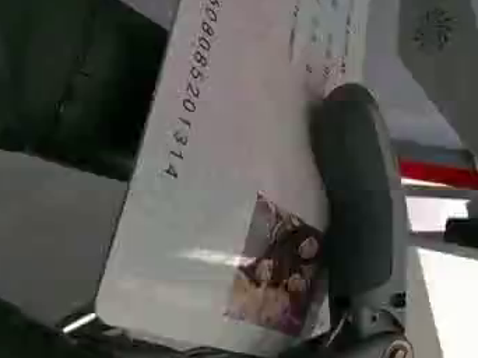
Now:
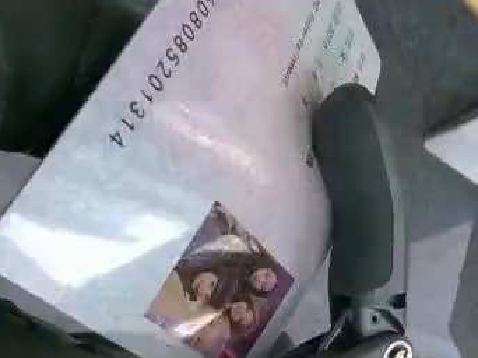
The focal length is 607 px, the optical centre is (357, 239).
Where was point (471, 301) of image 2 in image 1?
[416, 22]
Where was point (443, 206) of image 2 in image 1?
out of view
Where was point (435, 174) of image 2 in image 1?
out of view
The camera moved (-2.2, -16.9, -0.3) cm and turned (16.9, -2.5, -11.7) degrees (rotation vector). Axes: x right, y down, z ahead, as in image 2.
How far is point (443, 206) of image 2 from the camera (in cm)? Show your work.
In image 1: out of view, so can't triangulate
Estimated depth ≈ 190.4 cm
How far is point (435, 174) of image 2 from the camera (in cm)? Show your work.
In image 1: out of view, so can't triangulate
Estimated depth ≈ 174.9 cm
